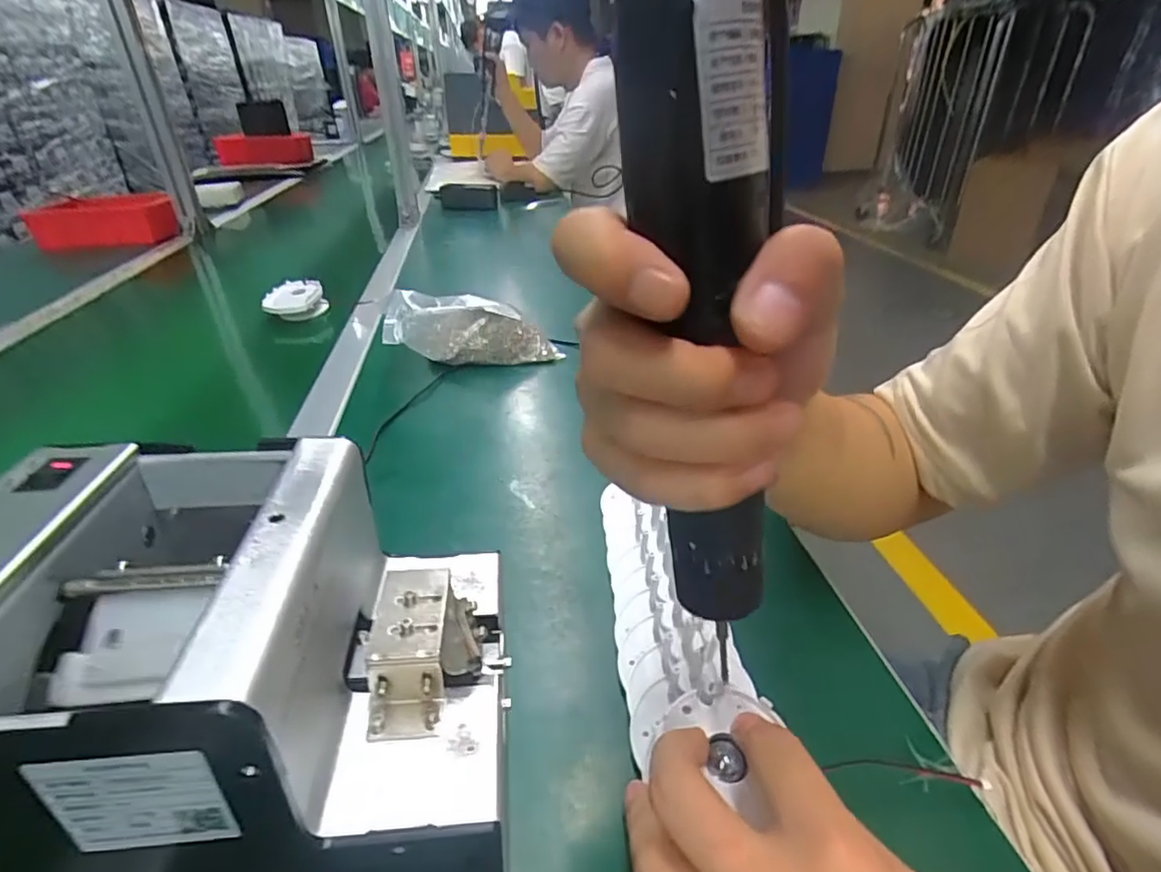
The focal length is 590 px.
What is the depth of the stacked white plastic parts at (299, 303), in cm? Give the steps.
Endpoints: (261, 304), (328, 301)
Actual size ~ 8.7 cm
Apparent size = sqrt((328 - 261)**2 + (304 - 301)**2) = 67 px
Depth = focal length * actual size / apparent size = 590 * 8.7 / 67 = 76.6 cm
